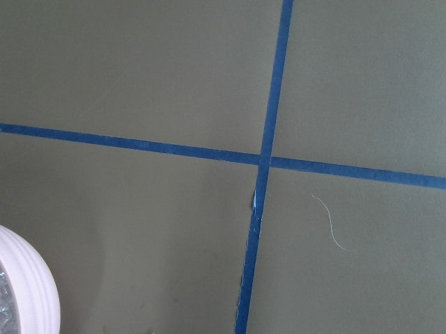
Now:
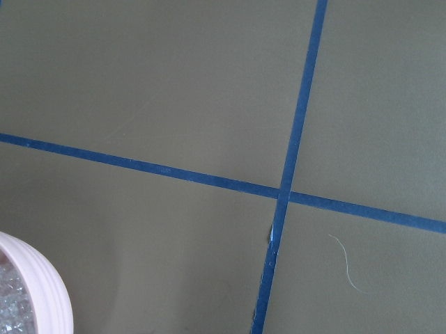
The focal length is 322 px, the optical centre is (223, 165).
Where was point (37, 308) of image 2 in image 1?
[17, 287]
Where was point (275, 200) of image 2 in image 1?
[256, 167]
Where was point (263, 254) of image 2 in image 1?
[247, 221]
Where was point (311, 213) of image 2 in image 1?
[293, 176]
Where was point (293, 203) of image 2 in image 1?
[274, 168]
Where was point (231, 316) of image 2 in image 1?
[219, 285]
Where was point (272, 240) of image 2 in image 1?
[255, 206]
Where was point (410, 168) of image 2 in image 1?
[390, 124]
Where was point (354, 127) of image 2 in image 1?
[332, 87]
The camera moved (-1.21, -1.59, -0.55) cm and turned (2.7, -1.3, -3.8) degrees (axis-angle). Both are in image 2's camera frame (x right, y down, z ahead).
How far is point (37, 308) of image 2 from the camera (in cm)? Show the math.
In image 1: (17, 287)
Lens distortion: small
Without the rotation = (17, 287) rotated by (-2.7, 1.3, 3.8) degrees = (15, 289)
Shift in x = 15 - 37 = -22 px
Pixels from centre = 15 - 223 = -208 px
Depth = (focal length · move right - pixels from centre · move ahead) / shift = (322 · (-1.21) - (-208) · (-0.55)) / (-22) = (-389.62 - 114.4) / (-22) = -504.02 / (-22) = 22.9 cm
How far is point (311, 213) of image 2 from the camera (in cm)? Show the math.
In image 1: (293, 176)
Lens distortion: small
Without the rotation = (293, 176) rotated by (-2.7, 1.3, 3.8) degrees = (300, 196)
Shift in y = 196 - 213 = -17 px
Pixels from centre = 196 - 165 = 31 px
Depth = (focal length · move down - pixels from centre · move ahead) / shift = (322 · (-1.59) - 31 · (-0.55)) / (-17) = (-511.98 - (-17.05)) / (-17) = -494.93 / (-17) = 29.1 cm
